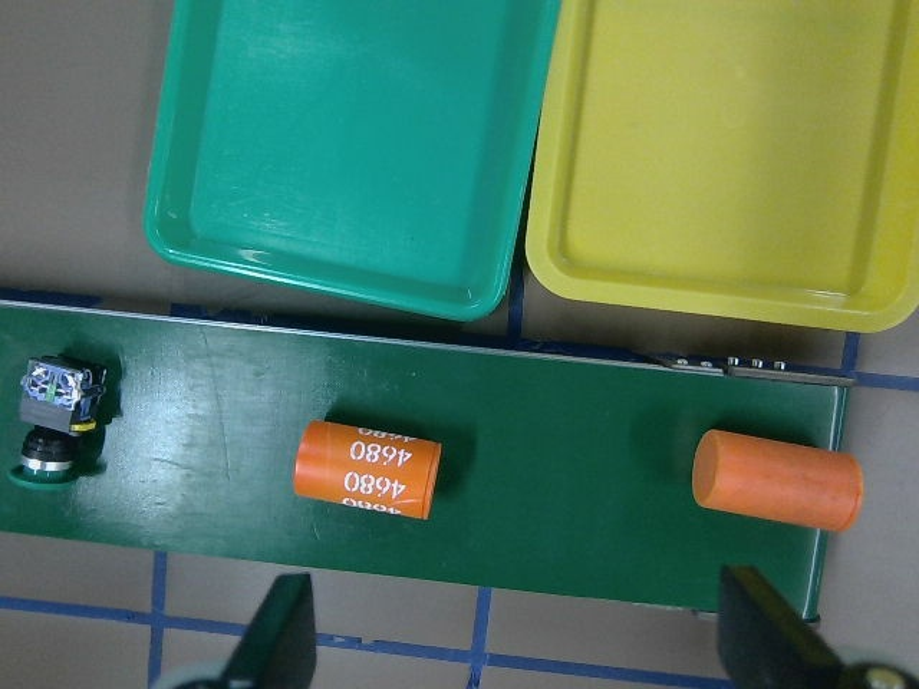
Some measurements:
(1) To get the labelled orange cylinder seen at 744,474 farther from the gripper, should someone slide it left or right in the camera image?
Solution: Right
(2) Should the camera swing right or left to carry the yellow tray seen at 728,147 away from the centre of the view?
Solution: Left
(3) To keep a napkin apart from the labelled orange cylinder seen at 744,474, which side of the photo, left or right, should it be placed on?
Solution: Left
